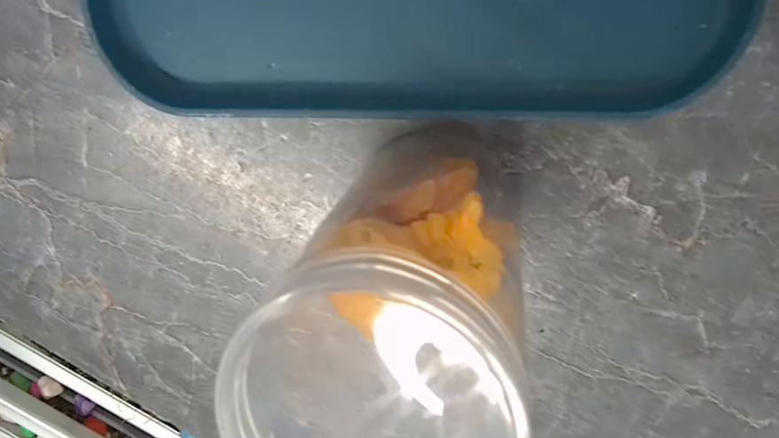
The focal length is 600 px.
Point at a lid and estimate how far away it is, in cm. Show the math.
Pixel: (389, 321)
Edge pixels: (220, 425), (522, 394)
Span in the image = √((522 - 220)² + (425 - 394)²) = 304 px
Physical span ≈ 6.4 cm
Distance from the camera = focal length × physical span / span in the image = 600 × 6.4 / 304 = 12.6 cm
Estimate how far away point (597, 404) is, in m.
0.245
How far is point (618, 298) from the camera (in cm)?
22.8
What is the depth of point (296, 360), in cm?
12.5
